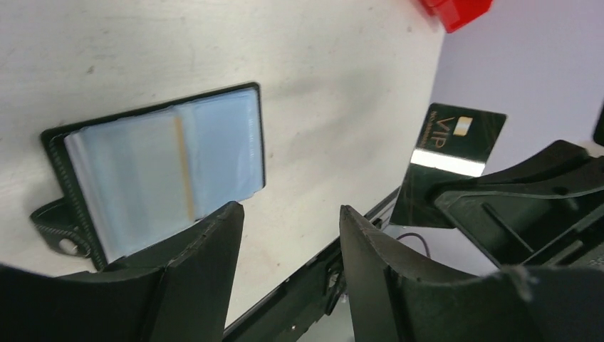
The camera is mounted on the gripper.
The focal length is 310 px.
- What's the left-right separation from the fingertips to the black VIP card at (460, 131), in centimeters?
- right 10.4 cm
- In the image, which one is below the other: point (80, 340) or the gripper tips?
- point (80, 340)
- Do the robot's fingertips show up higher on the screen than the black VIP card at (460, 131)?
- no
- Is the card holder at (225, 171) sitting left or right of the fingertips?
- left
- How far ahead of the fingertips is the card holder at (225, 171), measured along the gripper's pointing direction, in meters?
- 0.084 m
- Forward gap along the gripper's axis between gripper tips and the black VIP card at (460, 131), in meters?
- 0.061 m
